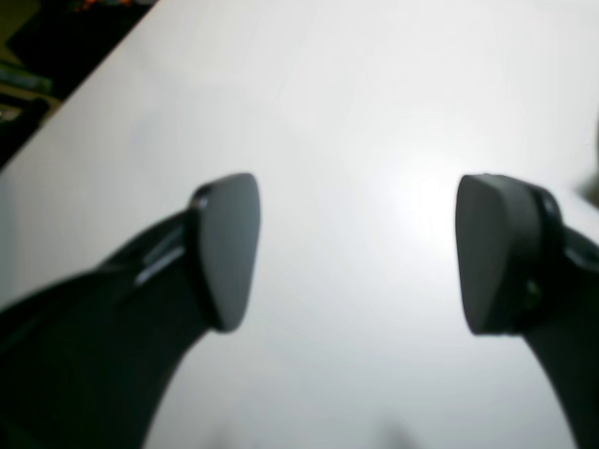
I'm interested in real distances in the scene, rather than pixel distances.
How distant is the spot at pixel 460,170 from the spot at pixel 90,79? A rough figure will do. 35 cm
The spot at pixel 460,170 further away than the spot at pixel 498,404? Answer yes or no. Yes
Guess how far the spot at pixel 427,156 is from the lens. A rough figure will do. 24 cm
